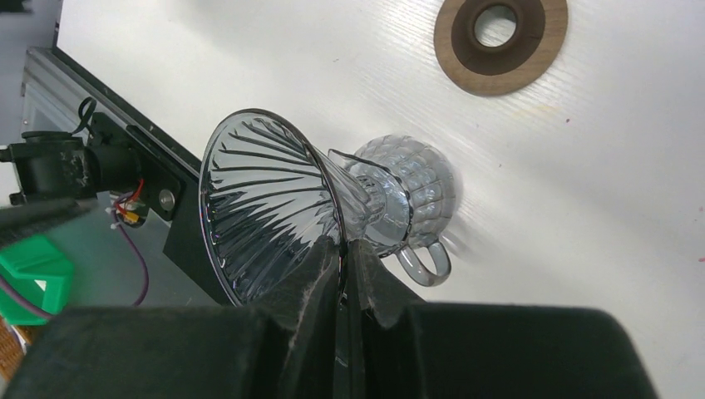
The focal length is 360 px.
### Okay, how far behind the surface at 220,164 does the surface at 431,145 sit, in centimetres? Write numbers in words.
Fourteen centimetres.

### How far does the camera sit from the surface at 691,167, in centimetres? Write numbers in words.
Twenty-six centimetres.

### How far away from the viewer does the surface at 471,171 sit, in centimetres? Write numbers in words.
Thirty-two centimetres.

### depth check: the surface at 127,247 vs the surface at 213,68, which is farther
The surface at 127,247.

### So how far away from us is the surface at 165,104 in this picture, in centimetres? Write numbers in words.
Forty-eight centimetres.

